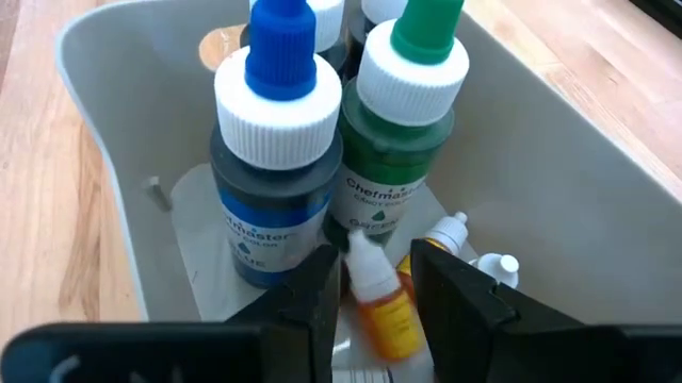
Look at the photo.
Q1. In a mirrored copy of this image, which would be further left, the blue-tipped bottle at (271, 160) or the small orange bottle at (380, 293)? Return JSON.
A1. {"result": "the small orange bottle"}

Q2. To carry the green-tipped bottle at (400, 138) over to the blue-tipped bottle at (271, 160), should the arm head toward the left side of the frame? Return JSON.
A2. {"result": "yes"}

